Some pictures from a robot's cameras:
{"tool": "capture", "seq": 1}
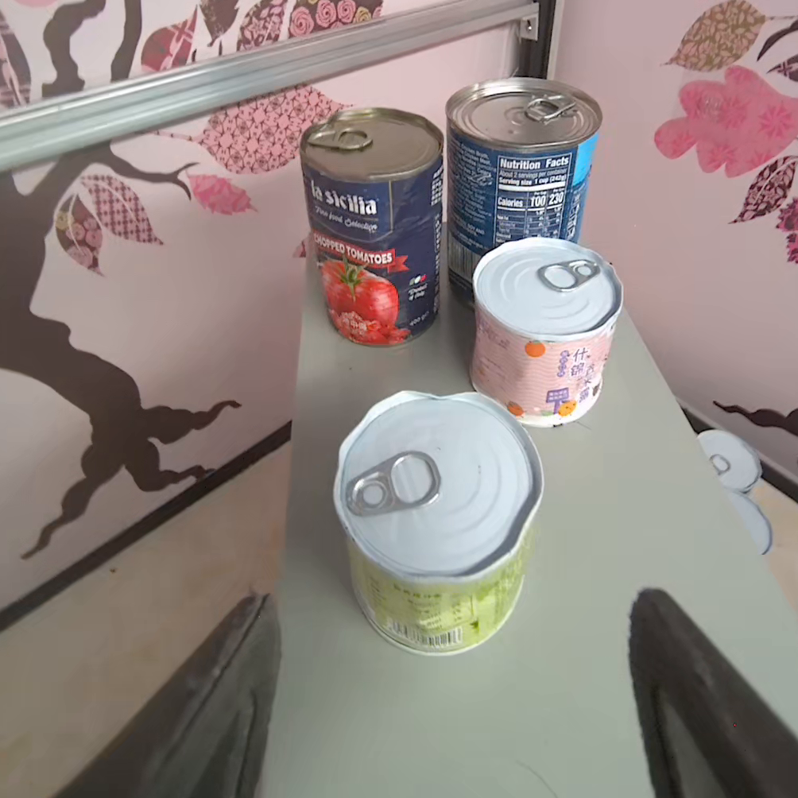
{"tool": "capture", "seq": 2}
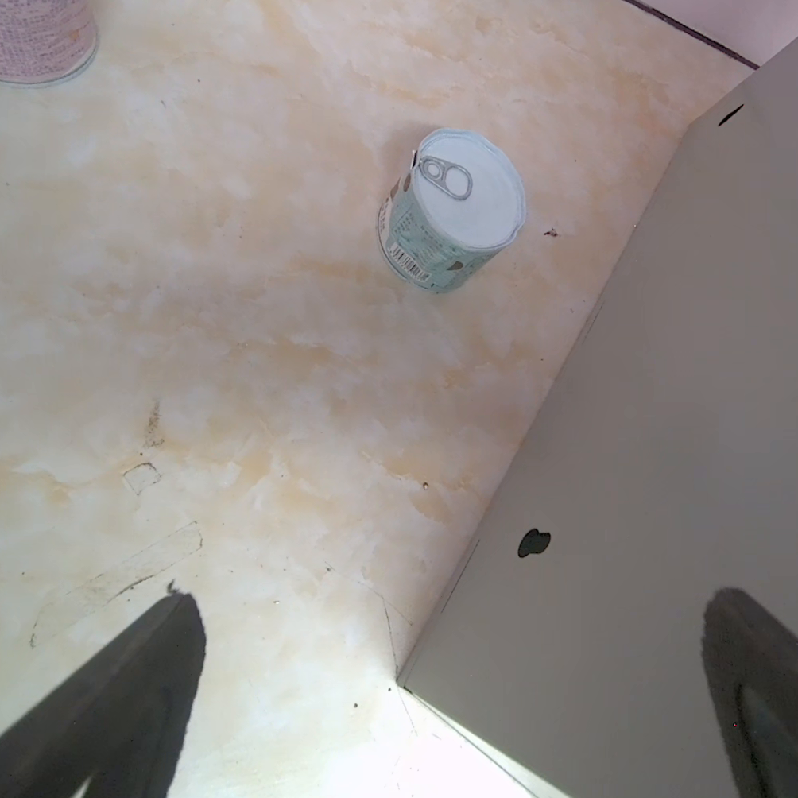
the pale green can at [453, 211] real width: 7.0 cm
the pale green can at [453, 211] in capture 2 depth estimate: 30.1 cm
